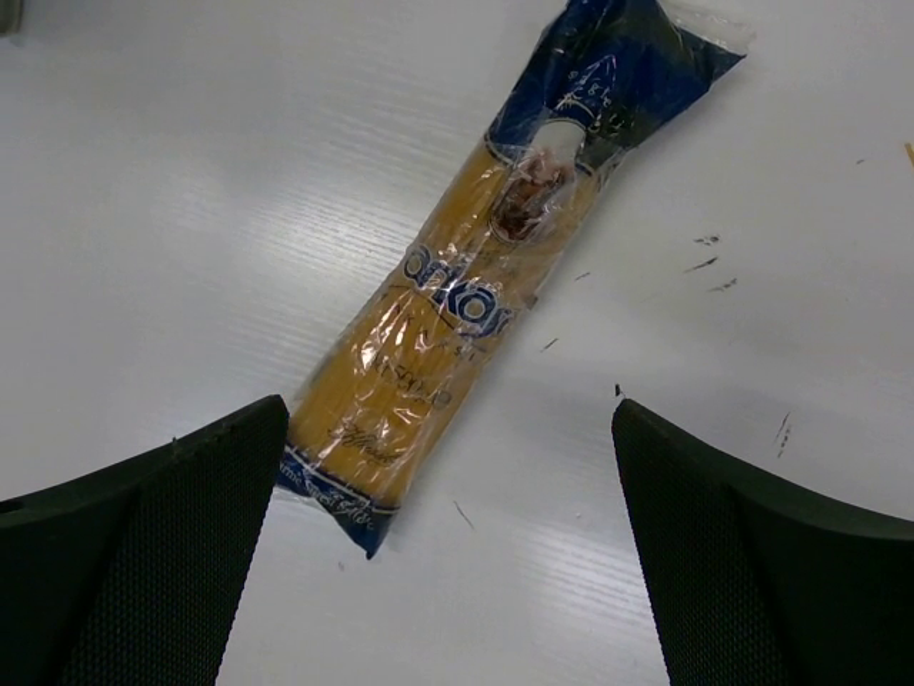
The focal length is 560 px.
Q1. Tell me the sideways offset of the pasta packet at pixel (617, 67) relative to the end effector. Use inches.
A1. 2.5 inches right.

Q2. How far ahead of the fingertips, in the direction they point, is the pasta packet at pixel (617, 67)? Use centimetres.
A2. About 14.0 centimetres.

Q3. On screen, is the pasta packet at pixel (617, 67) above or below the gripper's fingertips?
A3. Above.

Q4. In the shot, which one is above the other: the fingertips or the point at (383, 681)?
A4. The fingertips.

